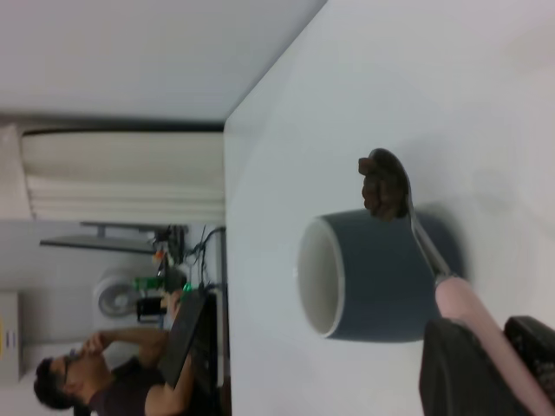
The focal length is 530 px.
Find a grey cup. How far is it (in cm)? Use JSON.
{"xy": [364, 274], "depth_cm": 30.5}
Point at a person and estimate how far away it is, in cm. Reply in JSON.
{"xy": [91, 385], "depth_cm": 203.1}
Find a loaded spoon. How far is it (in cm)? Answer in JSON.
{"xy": [387, 183], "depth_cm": 19.4}
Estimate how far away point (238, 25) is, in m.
0.587
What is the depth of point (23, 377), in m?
2.549
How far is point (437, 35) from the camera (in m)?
0.360
